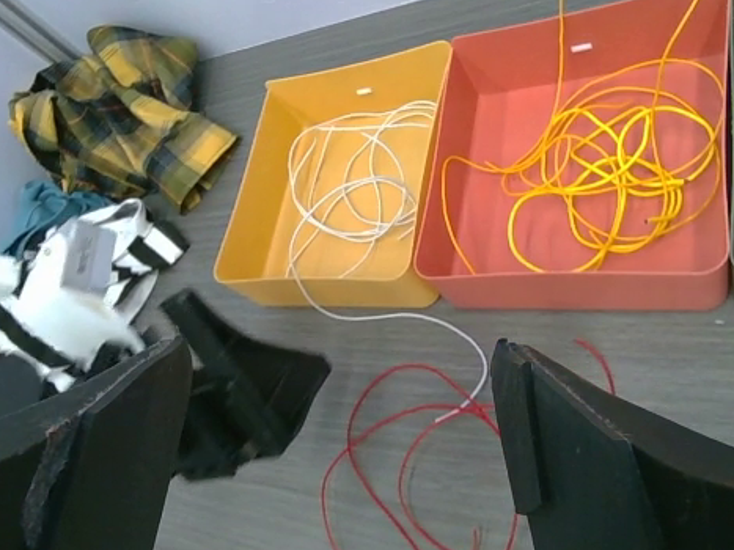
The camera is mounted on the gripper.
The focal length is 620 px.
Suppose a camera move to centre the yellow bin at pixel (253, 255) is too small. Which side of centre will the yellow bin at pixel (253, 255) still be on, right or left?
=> Left
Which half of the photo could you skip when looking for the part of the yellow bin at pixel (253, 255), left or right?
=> Right
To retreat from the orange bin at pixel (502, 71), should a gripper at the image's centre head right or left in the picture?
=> Left
